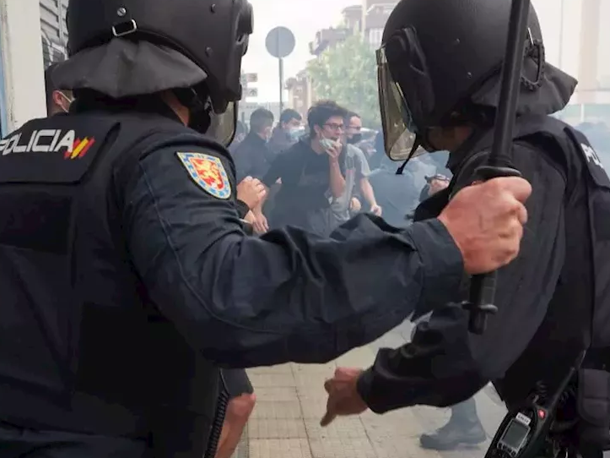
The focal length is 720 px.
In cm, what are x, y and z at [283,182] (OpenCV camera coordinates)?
(-17, -37, 573)

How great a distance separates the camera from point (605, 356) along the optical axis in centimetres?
141

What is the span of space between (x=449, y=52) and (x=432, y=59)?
50 mm

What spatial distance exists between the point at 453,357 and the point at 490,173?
1.31ft

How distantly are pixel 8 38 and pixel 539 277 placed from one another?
2851 mm

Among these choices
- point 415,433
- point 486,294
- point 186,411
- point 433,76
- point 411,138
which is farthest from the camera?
point 415,433

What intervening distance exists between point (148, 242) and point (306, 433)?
3.43 meters

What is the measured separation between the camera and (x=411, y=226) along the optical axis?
111 centimetres

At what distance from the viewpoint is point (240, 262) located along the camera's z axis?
1018 mm

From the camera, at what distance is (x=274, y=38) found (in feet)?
37.3

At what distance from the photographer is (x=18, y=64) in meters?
3.46

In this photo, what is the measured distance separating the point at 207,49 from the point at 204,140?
33 cm

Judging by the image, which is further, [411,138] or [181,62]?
[411,138]

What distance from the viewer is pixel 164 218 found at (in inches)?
41.1

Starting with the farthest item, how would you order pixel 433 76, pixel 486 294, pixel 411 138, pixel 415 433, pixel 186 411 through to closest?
pixel 415 433, pixel 411 138, pixel 433 76, pixel 186 411, pixel 486 294

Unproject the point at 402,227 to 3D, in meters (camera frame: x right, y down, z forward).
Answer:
(0.15, 0.00, 1.13)

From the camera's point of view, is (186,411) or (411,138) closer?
(186,411)

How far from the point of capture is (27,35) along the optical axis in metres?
3.53

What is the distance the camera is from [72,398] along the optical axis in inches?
45.7

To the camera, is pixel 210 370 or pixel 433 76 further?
pixel 433 76

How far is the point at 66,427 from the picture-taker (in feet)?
3.83

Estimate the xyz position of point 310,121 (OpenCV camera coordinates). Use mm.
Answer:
(41, -853, 5716)

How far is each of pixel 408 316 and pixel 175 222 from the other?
40 centimetres
